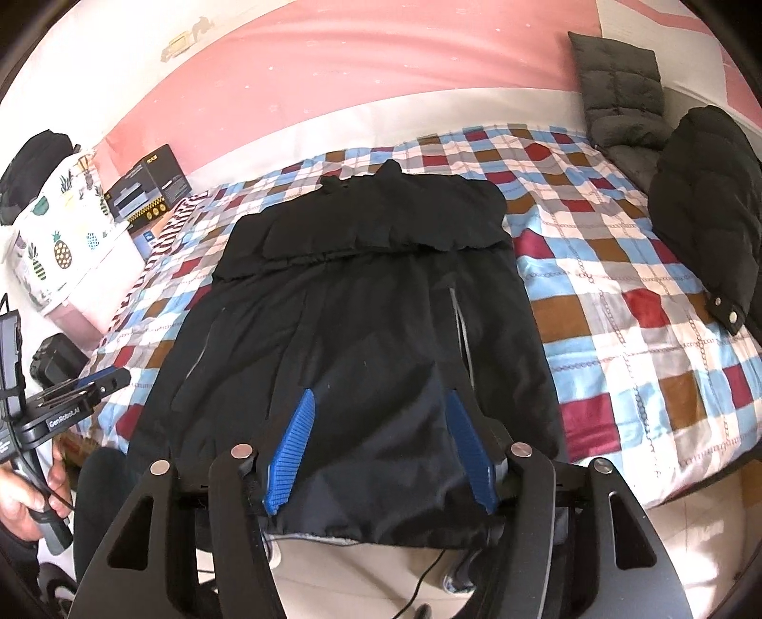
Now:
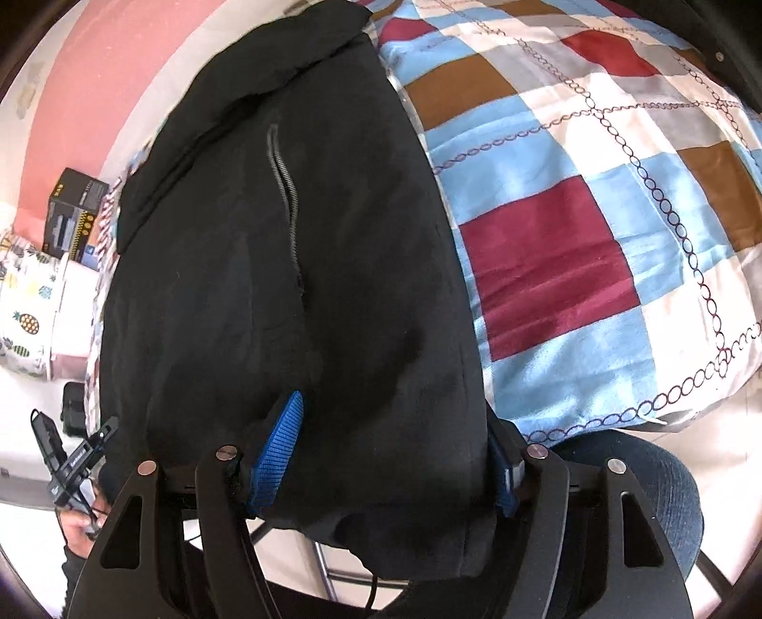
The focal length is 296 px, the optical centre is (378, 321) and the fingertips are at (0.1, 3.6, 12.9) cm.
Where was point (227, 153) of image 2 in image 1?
[398, 277]
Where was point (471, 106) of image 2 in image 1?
[568, 337]
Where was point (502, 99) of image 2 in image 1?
[583, 337]
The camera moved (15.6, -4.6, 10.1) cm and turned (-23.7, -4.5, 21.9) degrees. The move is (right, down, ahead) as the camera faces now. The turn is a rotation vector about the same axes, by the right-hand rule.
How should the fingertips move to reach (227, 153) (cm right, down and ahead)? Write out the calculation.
Same point in image 1: (398, 277)
Lens distortion: too large to triangulate
Depth: about 21.0 cm
Right of the camera: about -13.8 cm
Down from the camera: about -15.3 cm
Offset = (right, down, depth) - fingertips = (-13.8, -15.3, 21.0) - (0.1, 3.6, 12.9) = (-13.9, -18.9, 8.1) cm
Between the fingers? no
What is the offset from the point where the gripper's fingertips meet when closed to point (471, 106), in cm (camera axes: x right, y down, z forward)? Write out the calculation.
Same point in image 1: (568, 337)
Lens distortion: too large to triangulate
Depth: about 14.9 cm
Right of the camera: about 6.1 cm
Down from the camera: about -14.1 cm
Offset = (right, down, depth) - fingertips = (6.1, -14.1, 14.9) - (0.1, 3.6, 12.9) = (6.0, -17.7, 2.0) cm
Between the fingers? no
